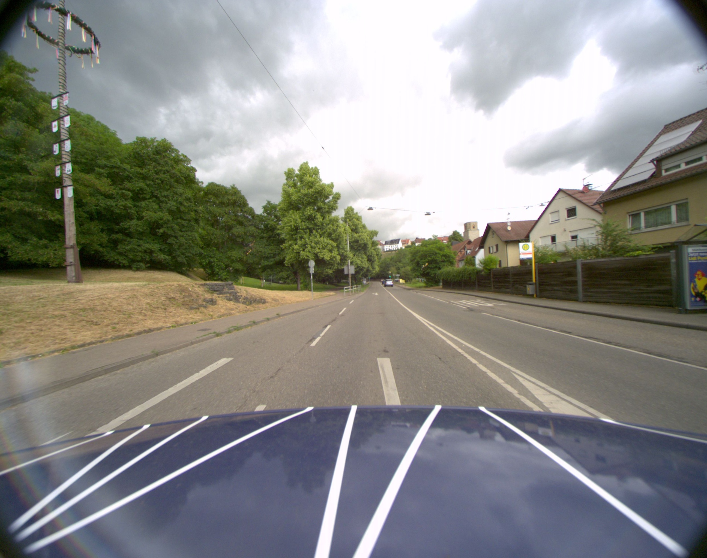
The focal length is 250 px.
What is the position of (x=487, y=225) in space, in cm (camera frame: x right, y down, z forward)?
(2157, -912, 4037)

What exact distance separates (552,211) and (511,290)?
1842 centimetres

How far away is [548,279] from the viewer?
559 inches

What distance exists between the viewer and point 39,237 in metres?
18.7

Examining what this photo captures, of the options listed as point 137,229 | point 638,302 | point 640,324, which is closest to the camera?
point 640,324

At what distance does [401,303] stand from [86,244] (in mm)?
25923

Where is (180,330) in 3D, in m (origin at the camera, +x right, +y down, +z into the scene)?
(-6.05, 1.71, 8.62)

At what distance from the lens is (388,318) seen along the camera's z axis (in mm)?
11353

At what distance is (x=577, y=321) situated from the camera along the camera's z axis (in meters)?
9.11

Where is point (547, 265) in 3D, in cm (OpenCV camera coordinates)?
(1168, -101, 1504)

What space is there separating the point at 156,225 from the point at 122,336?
80.1 ft

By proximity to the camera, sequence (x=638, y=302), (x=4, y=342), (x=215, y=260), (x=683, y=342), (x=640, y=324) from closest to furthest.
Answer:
(x=4, y=342), (x=683, y=342), (x=640, y=324), (x=638, y=302), (x=215, y=260)

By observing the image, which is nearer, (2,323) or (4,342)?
(4,342)

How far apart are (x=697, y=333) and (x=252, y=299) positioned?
16.2 m

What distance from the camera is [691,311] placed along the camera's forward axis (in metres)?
7.79

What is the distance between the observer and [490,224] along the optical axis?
39621mm

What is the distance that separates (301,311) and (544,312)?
11.9m

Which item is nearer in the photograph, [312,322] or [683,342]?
[683,342]

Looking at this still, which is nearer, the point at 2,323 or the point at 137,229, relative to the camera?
the point at 2,323

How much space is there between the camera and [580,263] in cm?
1196

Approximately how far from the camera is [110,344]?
6.51 meters

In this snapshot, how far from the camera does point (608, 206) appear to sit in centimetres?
1822

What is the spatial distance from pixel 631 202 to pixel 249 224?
44.7 metres
